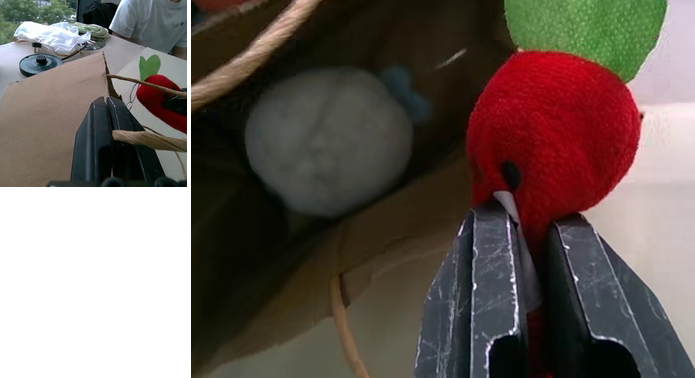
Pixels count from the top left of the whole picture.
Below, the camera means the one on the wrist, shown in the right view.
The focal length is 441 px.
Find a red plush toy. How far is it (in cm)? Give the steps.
Position in the image: (553, 137)
Edge pixels: (468, 135), (620, 178)
Span in pixels = sqrt((620 - 468)**2 + (178 - 135)**2) = 158 px
Physical span ~ 3.3 cm
Depth = focal length * physical span / span in pixels = 441 * 3.3 / 158 = 9.2 cm
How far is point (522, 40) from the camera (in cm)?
10.4
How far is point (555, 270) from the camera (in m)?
0.072
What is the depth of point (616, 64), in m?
0.100
